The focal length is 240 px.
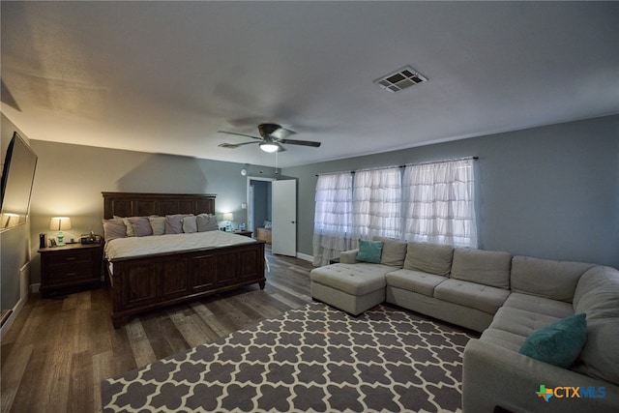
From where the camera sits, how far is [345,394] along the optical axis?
74.6 inches

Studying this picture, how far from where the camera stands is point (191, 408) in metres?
1.75

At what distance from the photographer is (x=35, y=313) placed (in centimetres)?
312

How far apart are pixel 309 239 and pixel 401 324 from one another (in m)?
3.46

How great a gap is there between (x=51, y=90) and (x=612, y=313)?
465cm

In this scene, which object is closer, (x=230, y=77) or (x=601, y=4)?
(x=601, y=4)

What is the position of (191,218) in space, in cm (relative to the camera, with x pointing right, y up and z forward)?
(-247, -24, 507)

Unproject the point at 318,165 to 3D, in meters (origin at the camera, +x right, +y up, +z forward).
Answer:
(0.23, 1.00, 5.95)

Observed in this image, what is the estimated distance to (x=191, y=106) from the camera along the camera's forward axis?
2.52m

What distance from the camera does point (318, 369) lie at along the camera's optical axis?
2.17 m

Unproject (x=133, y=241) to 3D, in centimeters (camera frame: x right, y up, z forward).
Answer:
(-283, -56, 390)

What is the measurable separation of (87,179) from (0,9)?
3.94 meters

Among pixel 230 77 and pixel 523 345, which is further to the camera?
pixel 230 77

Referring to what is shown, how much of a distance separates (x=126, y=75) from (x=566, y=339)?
3485 millimetres

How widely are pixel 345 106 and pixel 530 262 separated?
112 inches

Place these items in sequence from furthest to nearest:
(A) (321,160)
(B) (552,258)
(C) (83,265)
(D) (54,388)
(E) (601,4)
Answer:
1. (A) (321,160)
2. (C) (83,265)
3. (B) (552,258)
4. (D) (54,388)
5. (E) (601,4)

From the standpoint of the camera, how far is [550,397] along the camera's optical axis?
128 cm

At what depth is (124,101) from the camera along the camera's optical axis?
2.38m

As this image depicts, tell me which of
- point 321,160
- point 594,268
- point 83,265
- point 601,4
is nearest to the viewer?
point 601,4

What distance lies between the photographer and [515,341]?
186 cm

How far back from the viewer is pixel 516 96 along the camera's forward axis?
226cm

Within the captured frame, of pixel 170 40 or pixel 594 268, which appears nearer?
pixel 170 40

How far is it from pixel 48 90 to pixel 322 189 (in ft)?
14.8
